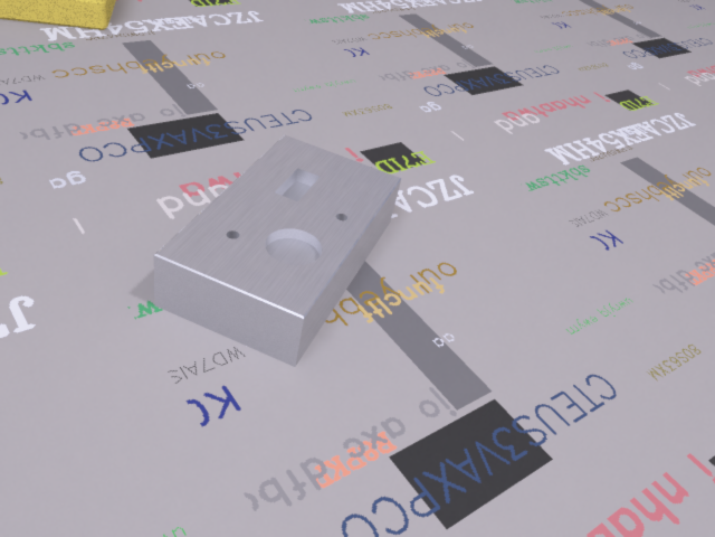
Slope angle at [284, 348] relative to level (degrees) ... 90
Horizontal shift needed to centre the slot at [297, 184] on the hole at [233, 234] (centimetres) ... 4.2
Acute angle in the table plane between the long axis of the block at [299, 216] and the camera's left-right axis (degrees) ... 68
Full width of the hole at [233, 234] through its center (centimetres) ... 0.5
